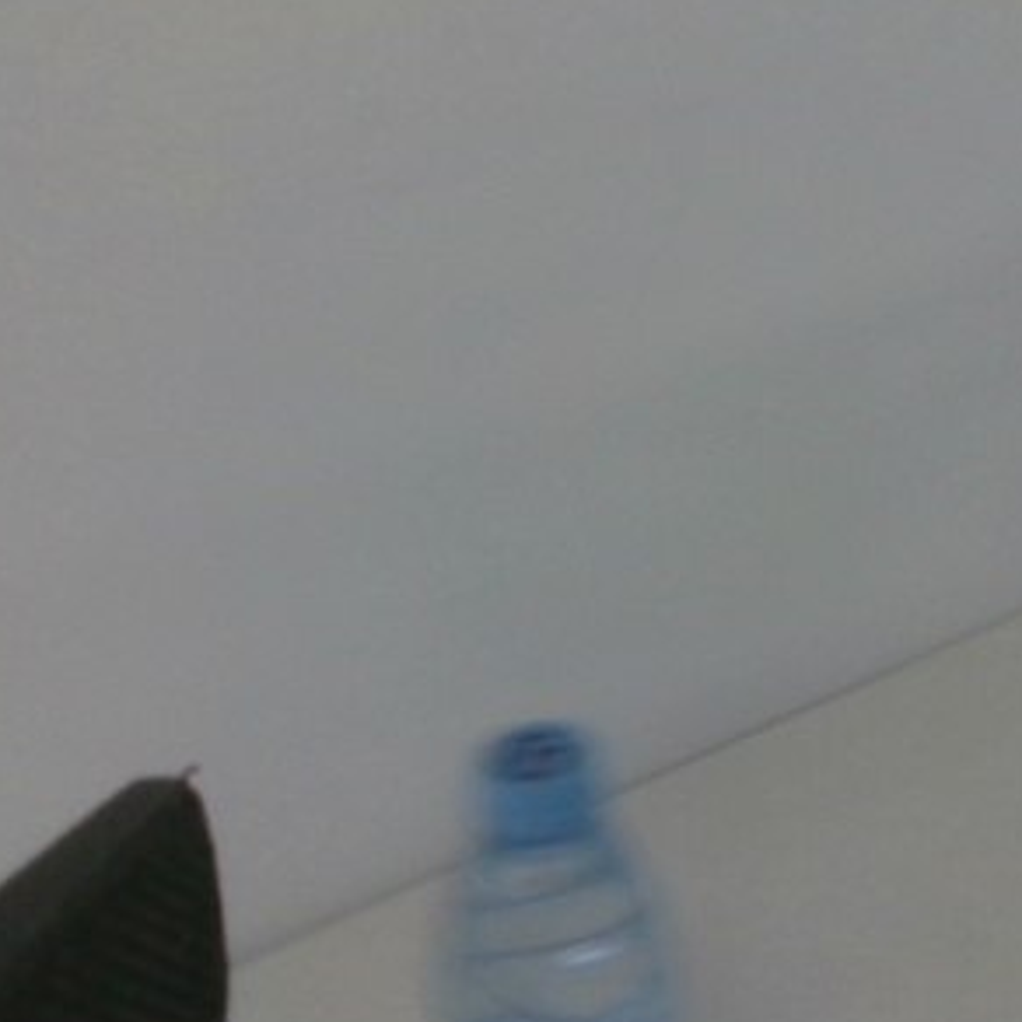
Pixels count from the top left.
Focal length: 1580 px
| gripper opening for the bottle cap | 0.027 meters |
